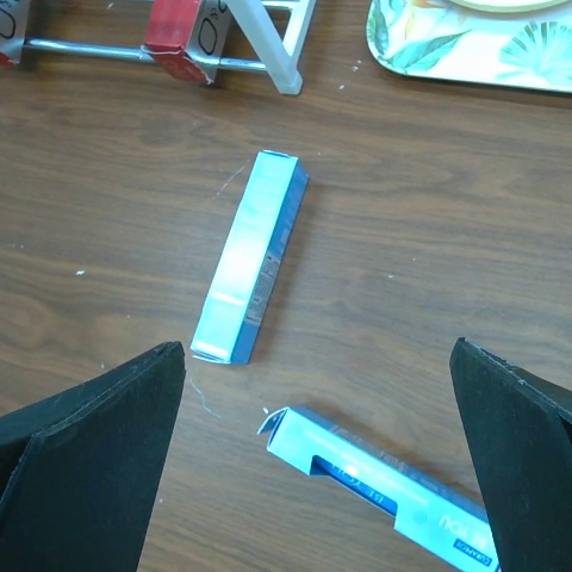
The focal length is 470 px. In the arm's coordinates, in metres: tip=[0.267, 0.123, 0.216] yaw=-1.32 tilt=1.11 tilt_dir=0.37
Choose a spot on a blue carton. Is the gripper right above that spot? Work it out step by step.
Blue carton: pixel (265, 219)
Spot straight below the gripper: (384, 376)
Error right in the picture ≈ -0.080 m
Error up in the picture ≈ 0.111 m
Picture right, in the arm's axes = (cos(yaw), sin(yaw)) = (cos(-1.32), sin(-1.32)) = (0.248, -0.969)
Picture up, in the arm's axes = (-sin(yaw), cos(yaw)) = (0.969, 0.248)
Move = error right × picture right + error up × picture up = -0.080 × (0.248, -0.969) + 0.111 × (0.969, 0.248) = (0.088, 0.105) m
Goal = tip + move = (0.267, 0.123) + (0.088, 0.105) = (0.355, 0.228) m
Distance to move = √(0.088² + 0.105²) = 0.137 m
Lined up (within 0.02 m)? 0.137 ≥ 0.02, so no
